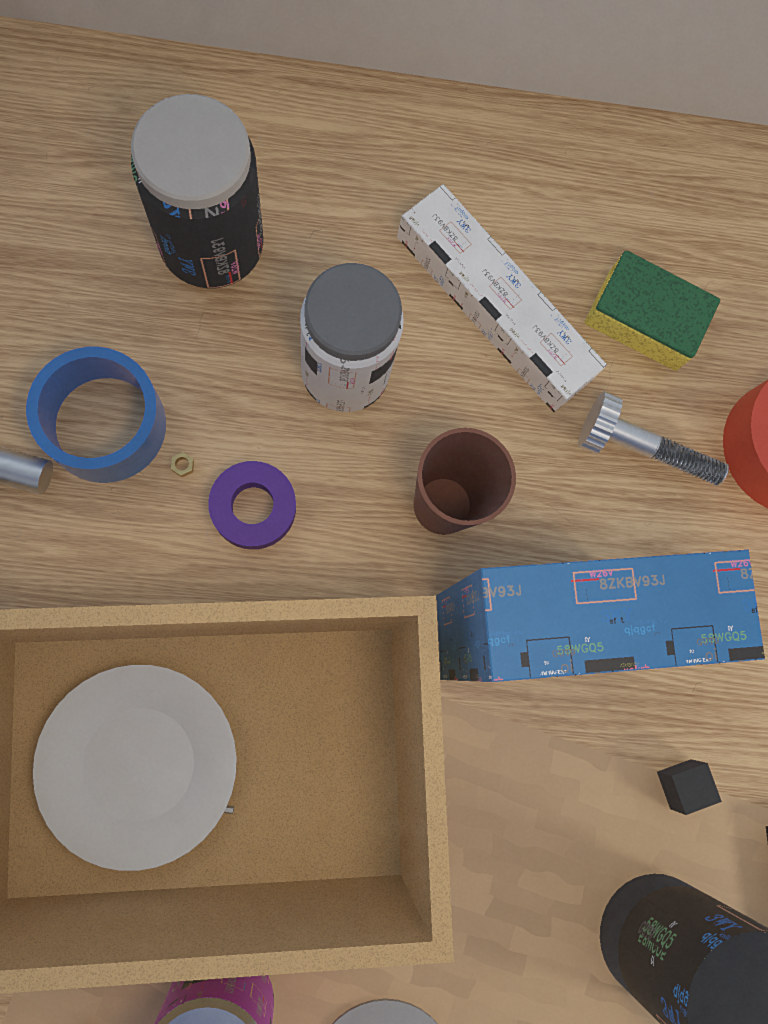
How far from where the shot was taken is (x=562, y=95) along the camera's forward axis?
784 millimetres

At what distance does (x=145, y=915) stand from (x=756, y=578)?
51.6 centimetres

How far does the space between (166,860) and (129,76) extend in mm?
624

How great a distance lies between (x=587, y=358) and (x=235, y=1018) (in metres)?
0.516

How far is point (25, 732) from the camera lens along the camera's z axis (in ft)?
2.136

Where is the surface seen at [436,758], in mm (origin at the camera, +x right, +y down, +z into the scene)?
(30, 140, 510)

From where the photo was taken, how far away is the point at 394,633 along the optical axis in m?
0.662

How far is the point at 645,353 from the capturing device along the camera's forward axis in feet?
2.438

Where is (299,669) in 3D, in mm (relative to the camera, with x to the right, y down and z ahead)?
(-63, 118, 676)

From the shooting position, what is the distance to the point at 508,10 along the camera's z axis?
69.3 centimetres

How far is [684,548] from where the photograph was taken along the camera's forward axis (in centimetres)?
72.2

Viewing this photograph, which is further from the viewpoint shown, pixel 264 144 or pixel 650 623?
pixel 264 144

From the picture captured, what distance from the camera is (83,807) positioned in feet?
2.090

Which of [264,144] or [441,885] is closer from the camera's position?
[441,885]

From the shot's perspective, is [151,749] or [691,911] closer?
[691,911]

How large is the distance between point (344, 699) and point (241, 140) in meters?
0.401

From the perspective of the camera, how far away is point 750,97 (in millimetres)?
764
